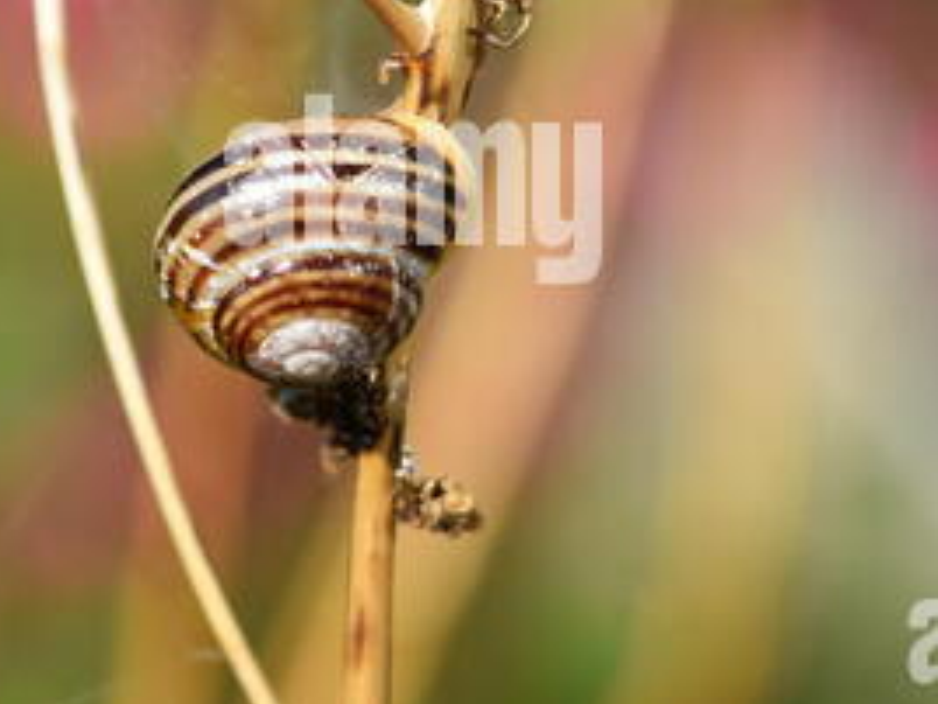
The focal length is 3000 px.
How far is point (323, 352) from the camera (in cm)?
19.6
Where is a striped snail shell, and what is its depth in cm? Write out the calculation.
Position in the image: (313, 257)
Edge pixels: (257, 376), (390, 113)
Span in pixels = sqrt((390 - 257)^2 + (376 - 113)^2) = 295 px
Physical span: about 1.9 cm
Depth = focal length * physical span / span in pixels = 3000 * 1.9 / 295 = 19.3 cm
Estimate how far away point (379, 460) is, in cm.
18.7
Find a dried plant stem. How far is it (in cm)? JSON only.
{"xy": [89, 215], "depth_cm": 18.6}
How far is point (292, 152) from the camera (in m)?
0.198
